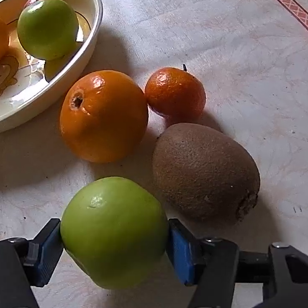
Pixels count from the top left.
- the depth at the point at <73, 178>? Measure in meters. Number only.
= 0.211
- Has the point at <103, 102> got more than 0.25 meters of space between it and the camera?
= no
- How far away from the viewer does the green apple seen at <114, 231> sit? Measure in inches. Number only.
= 4.5
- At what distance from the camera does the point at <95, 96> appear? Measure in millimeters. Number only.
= 179
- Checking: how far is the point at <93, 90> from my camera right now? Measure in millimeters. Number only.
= 181
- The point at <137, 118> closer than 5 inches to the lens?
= no
